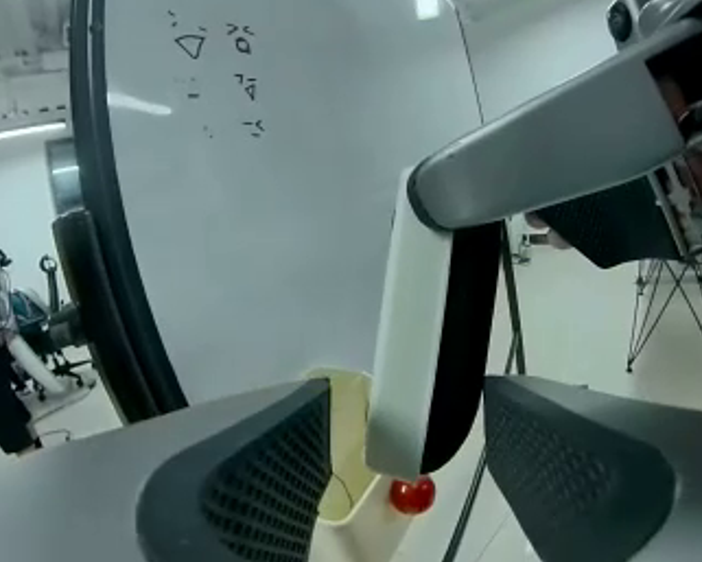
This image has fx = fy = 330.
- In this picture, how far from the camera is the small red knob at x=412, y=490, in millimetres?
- 209 millimetres.
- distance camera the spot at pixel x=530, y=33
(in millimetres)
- 2532 millimetres.
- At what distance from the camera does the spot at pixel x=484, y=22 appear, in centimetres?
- 280.8 centimetres.
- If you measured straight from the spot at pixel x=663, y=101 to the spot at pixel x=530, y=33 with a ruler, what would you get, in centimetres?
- 395.8 centimetres.
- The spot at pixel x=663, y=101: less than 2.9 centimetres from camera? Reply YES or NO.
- NO.
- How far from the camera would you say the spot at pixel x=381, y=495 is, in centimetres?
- 20.3 centimetres.
